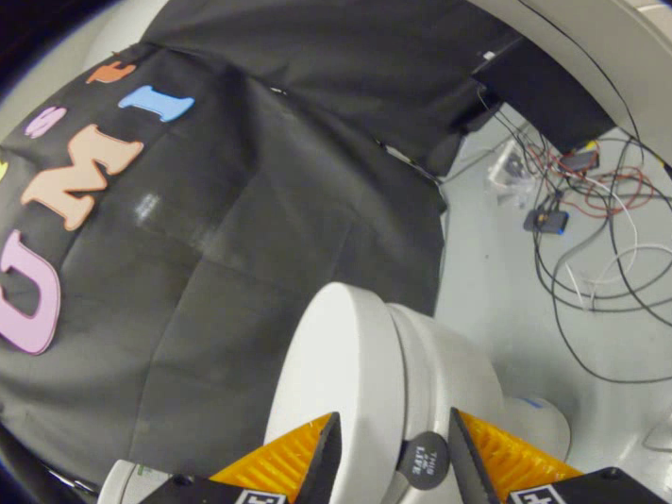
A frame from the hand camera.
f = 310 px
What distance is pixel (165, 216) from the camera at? 734 millimeters
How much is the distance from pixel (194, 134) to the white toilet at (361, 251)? The camera can't see the white toilet from here.
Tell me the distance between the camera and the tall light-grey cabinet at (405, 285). I don't see any tall light-grey cabinet in this image.
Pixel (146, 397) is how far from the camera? 539 millimeters
